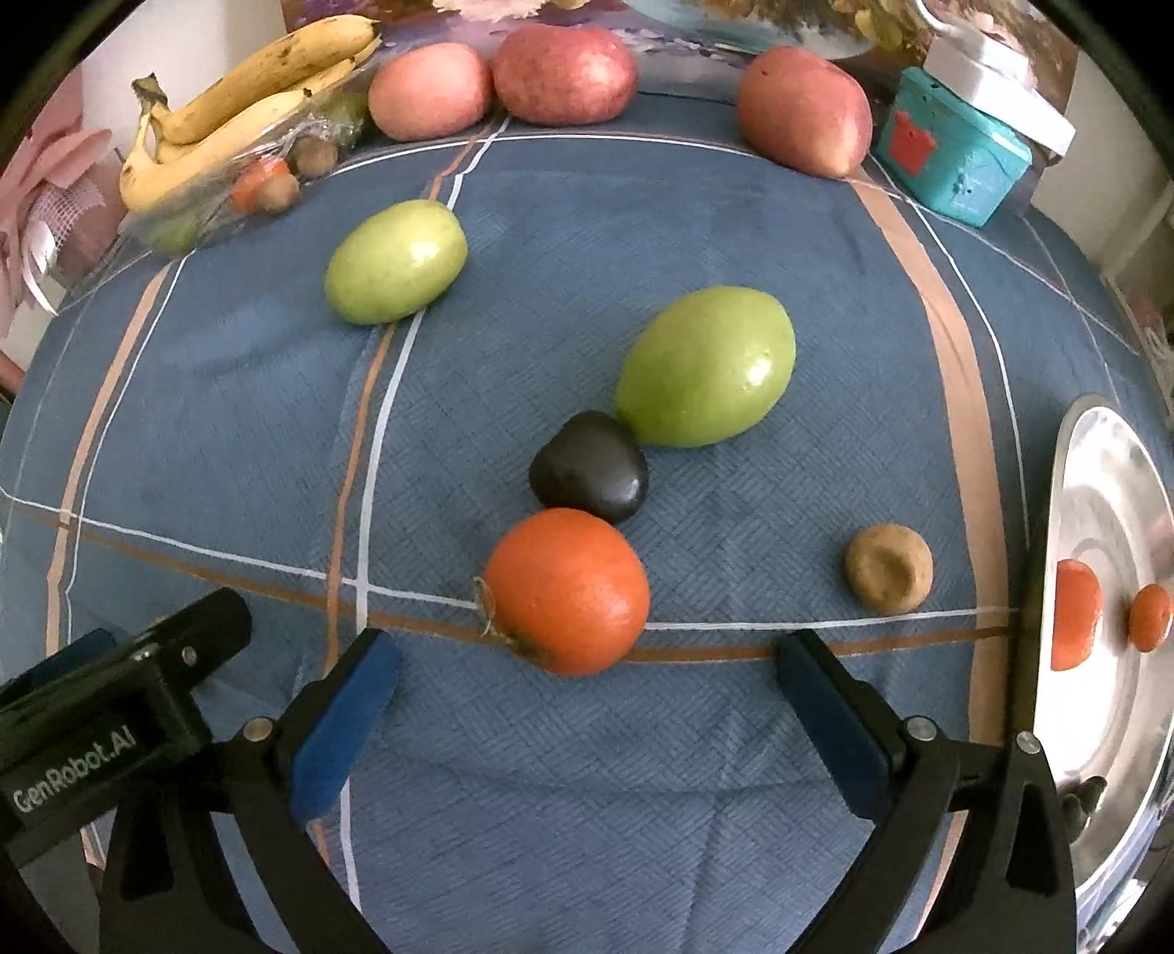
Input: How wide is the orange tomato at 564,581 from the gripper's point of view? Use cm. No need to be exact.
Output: Around 3 centimetres across.
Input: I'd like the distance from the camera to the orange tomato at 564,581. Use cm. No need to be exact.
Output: Maybe 8 centimetres.
